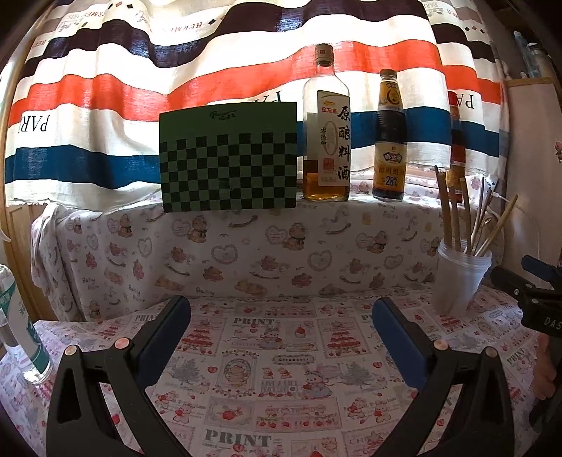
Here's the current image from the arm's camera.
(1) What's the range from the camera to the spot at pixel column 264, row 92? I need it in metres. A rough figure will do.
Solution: Approximately 0.32 metres.
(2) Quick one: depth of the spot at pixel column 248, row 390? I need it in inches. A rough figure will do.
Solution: Approximately 6 inches.
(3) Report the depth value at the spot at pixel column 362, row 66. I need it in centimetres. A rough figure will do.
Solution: Approximately 27 centimetres.
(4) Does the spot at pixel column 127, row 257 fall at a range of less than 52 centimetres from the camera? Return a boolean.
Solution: True
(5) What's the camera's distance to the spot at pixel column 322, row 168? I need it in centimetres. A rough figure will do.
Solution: Approximately 28 centimetres.
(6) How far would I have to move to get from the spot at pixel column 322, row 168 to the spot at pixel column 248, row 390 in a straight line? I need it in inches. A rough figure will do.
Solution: Approximately 11 inches.
